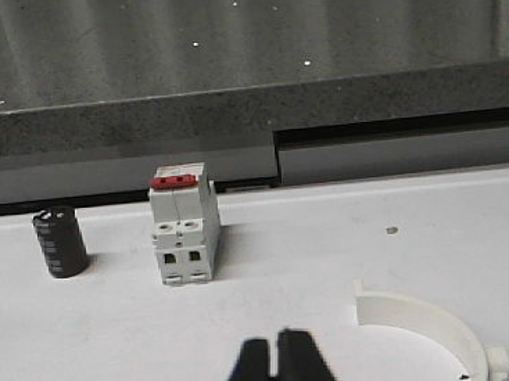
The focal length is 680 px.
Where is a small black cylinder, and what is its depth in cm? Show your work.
Position in the image: (57, 230)
Edge pixels: (50, 207), (71, 276)
Size in pixels = sqrt((71 - 50)^2 + (276 - 207)^2) = 72 px
Real size: about 5.3 cm
Distance from the camera = focal length * real size / size in pixels = 680 * 5.3 / 72 = 50.1 cm
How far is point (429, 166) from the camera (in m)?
0.587
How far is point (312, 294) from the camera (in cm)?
45.3
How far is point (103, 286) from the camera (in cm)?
49.1
